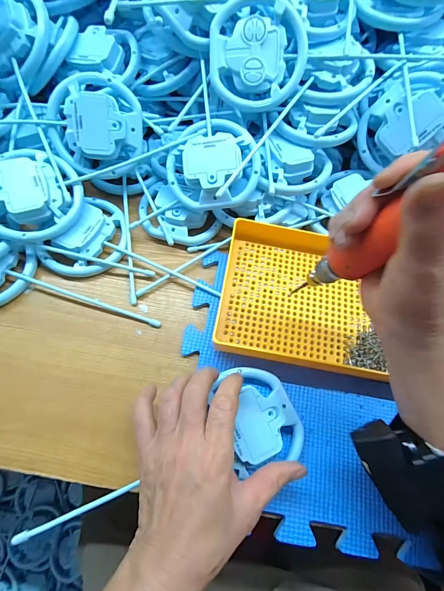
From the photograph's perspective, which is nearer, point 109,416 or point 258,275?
point 109,416

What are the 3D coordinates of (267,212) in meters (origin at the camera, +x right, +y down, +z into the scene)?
(0.054, -0.099, 0.375)

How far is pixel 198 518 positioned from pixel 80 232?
29.9 centimetres

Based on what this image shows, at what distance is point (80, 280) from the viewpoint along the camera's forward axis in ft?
1.19

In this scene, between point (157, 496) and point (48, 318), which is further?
point (48, 318)

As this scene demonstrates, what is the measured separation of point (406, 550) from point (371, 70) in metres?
0.48

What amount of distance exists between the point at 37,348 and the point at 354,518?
0.34 meters

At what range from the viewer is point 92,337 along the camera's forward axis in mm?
331

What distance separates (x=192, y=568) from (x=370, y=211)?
9.75 inches

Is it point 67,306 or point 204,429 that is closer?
point 204,429

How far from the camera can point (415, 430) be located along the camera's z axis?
23.0cm

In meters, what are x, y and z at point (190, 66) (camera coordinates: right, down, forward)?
(-0.037, -0.272, 0.372)

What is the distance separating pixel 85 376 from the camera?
314mm

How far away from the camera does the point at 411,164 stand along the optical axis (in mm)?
171

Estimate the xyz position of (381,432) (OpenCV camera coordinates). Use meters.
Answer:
(0.116, 0.099, 0.226)

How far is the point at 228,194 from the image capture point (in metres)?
0.35

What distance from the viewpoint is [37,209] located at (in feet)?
1.07

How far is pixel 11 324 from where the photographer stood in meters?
0.33

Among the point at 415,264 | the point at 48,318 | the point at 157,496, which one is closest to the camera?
the point at 415,264

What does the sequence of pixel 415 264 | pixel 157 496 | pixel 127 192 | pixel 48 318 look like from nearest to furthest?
1. pixel 415 264
2. pixel 157 496
3. pixel 48 318
4. pixel 127 192

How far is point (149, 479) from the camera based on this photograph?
0.23 metres

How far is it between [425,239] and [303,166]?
235 millimetres

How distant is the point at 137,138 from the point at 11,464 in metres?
0.35
